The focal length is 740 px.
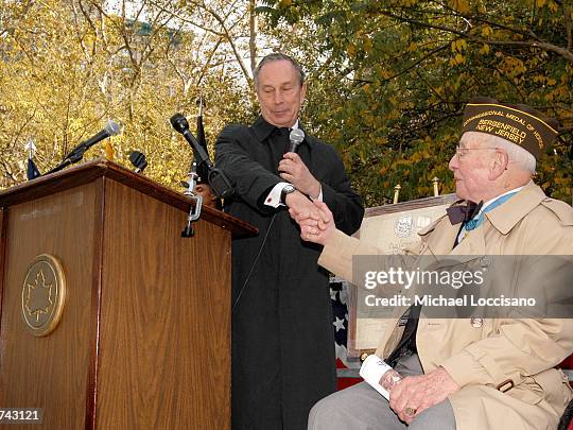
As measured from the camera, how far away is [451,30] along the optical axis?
8.97 m

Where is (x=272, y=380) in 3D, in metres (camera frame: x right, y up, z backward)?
(-0.06, -0.73, -3.26)

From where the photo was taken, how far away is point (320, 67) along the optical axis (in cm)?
1187

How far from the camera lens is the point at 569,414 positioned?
2465mm

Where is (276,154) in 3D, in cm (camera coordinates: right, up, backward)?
(-5, 30, -367)

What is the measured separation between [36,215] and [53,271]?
0.98 ft

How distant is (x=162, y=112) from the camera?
2027 cm

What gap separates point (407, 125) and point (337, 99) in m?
1.13

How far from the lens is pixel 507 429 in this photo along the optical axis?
2.38 meters

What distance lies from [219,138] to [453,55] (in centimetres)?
694

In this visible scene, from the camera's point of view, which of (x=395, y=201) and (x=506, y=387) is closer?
(x=506, y=387)

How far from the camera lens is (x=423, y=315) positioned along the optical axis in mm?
2747

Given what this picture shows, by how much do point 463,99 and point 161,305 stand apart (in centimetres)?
834

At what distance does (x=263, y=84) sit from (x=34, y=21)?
1812cm

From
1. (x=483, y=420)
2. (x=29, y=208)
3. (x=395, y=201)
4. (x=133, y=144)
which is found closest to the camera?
(x=483, y=420)

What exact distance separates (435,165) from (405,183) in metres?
0.49

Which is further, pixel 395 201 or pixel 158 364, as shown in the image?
pixel 395 201

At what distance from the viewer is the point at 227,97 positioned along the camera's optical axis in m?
19.2

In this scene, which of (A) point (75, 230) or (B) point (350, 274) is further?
(B) point (350, 274)

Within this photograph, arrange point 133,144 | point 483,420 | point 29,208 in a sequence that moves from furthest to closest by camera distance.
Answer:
point 133,144, point 29,208, point 483,420

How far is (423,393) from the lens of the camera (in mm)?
2476

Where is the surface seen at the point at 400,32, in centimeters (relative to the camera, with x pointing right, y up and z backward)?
(148, 236, -956)

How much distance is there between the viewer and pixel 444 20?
10766 mm
